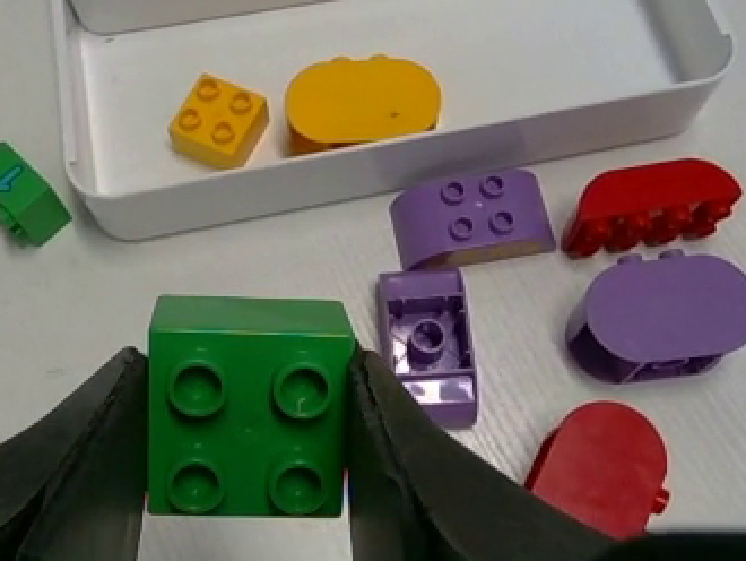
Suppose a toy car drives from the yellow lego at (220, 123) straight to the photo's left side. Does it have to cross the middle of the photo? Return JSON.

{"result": "no"}

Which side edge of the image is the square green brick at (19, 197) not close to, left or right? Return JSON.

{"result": "right"}

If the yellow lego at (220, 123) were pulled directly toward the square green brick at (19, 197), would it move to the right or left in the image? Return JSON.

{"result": "left"}

